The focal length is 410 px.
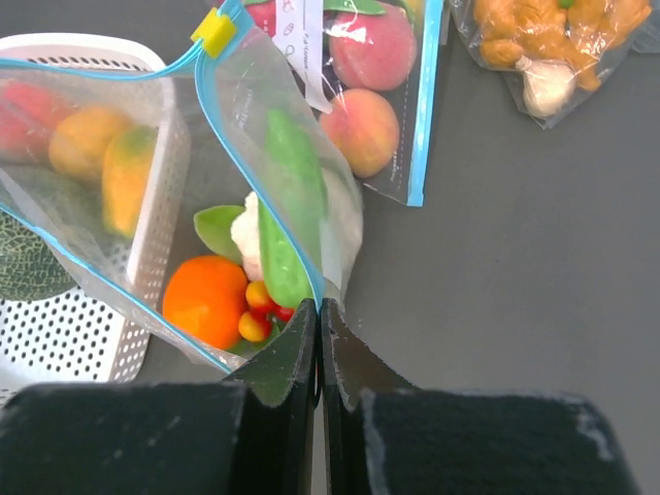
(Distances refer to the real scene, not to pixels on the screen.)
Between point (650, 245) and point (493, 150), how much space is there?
158 mm

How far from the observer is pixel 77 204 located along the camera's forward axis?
0.353m

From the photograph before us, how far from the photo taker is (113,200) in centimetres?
35.8

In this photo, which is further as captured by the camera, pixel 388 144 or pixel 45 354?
pixel 45 354

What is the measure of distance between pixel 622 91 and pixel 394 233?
0.826ft

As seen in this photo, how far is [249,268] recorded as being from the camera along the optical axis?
0.329m

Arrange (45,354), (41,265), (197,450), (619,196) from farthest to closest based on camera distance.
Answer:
(45,354) → (619,196) → (41,265) → (197,450)

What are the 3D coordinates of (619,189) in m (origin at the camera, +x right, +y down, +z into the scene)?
(0.261, -0.056, 0.360)

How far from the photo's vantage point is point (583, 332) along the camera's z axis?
0.343 metres

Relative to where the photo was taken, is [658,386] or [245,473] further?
[658,386]

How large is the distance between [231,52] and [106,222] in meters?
0.269

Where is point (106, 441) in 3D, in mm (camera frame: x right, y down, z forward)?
(-17, 15, 31)

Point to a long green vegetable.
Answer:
(289, 191)

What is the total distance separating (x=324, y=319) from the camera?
0.124 m

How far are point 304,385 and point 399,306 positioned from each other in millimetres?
300

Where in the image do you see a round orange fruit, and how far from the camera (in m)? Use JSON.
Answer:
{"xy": [206, 299], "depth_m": 0.311}

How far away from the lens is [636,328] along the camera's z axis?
33.8cm

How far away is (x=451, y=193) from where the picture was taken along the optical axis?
38.1cm

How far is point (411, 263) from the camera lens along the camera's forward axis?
374mm
